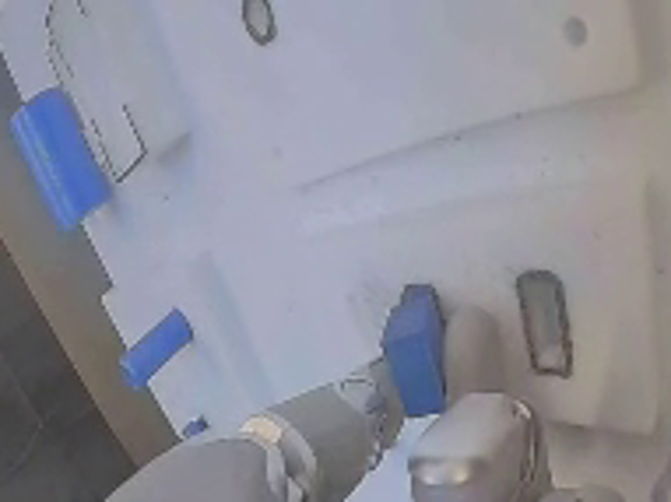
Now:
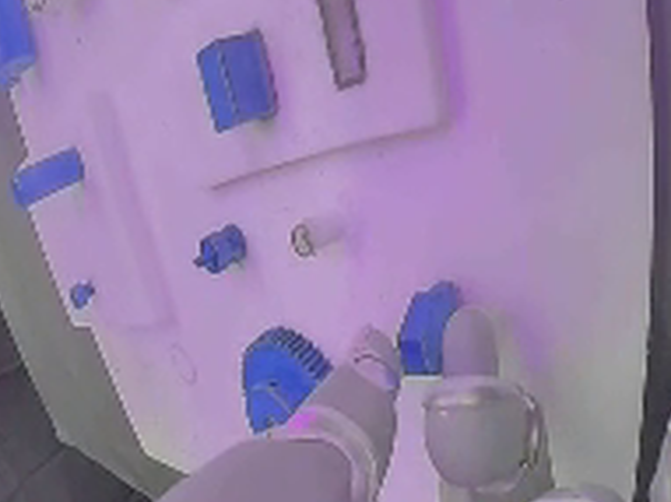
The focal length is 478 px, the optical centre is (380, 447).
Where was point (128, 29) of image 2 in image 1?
[236, 208]
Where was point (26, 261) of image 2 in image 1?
[110, 355]
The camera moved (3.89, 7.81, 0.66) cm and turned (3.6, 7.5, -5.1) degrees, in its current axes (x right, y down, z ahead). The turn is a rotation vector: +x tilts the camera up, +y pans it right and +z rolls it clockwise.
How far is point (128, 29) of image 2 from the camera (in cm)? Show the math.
Same point in image 1: (236, 208)
Lens distortion: too large to triangulate
Estimated depth: about 16.5 cm
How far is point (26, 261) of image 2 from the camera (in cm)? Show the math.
Same point in image 1: (110, 355)
Lens distortion: too large to triangulate
Estimated depth: about 40.5 cm
